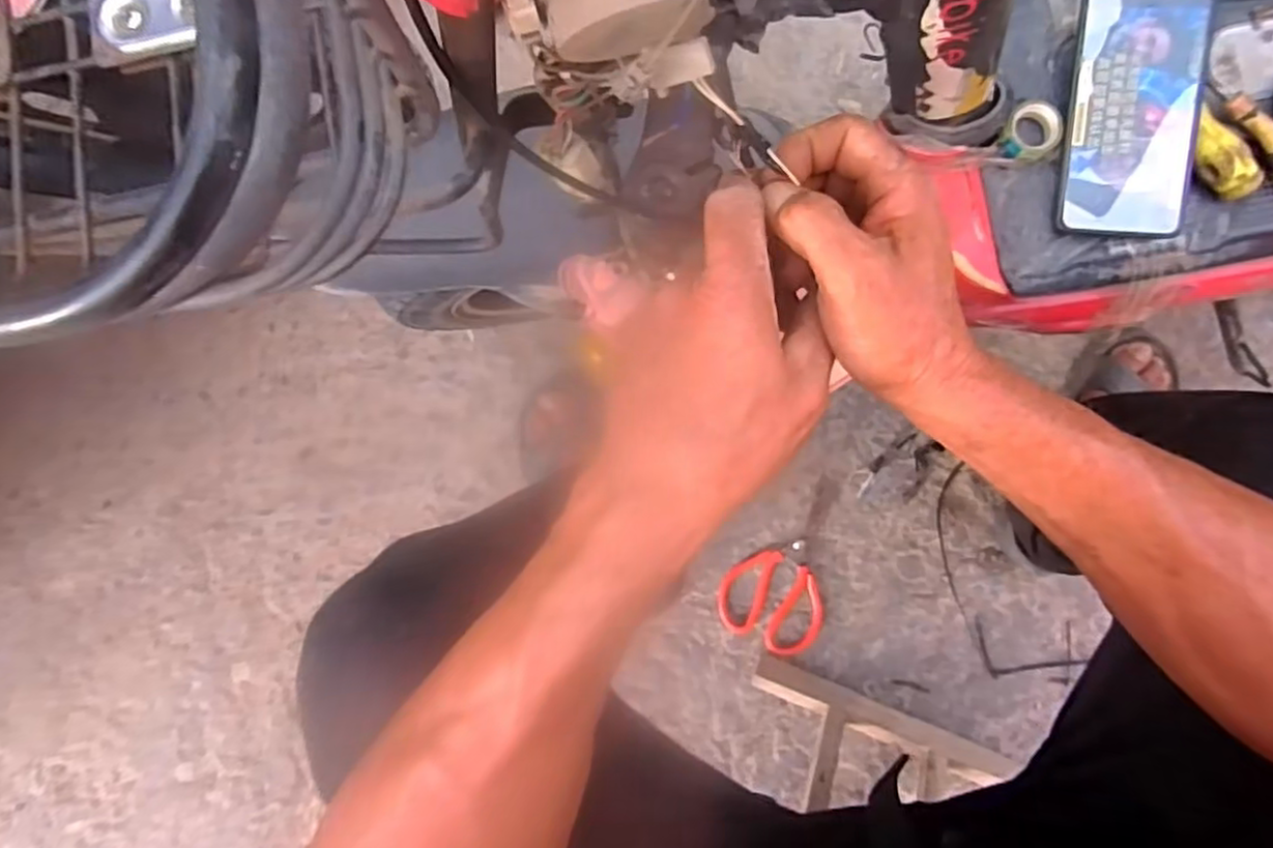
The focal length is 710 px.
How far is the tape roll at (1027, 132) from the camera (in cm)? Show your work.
Edges: (1001, 132), (1063, 132)
Physical size ≈ 4.2 cm
Size in the image = 1063 − 1001 = 62 px
Depth = focal length × physical size ÷ size in the image = 710 × 4.2 ÷ 62 = 48.1 cm
